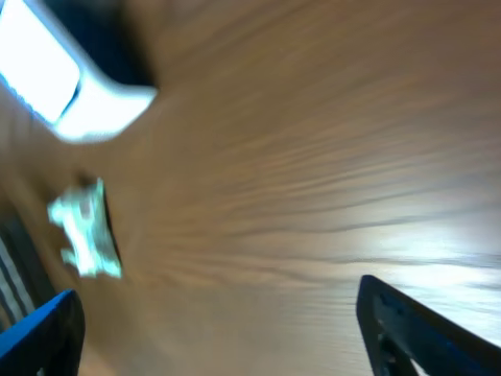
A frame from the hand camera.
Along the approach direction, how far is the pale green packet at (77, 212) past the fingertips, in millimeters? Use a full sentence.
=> The axial distance from the jaws to the pale green packet at (77, 212) is 289mm.
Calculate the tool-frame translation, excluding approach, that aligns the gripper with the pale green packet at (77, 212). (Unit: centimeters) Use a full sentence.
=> The alignment correction needed for the pale green packet at (77, 212) in the gripper's frame is 16cm to the left and 13cm down.
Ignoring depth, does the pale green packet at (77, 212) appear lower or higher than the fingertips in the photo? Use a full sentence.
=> In the photo, the pale green packet at (77, 212) appears higher than the fingertips.
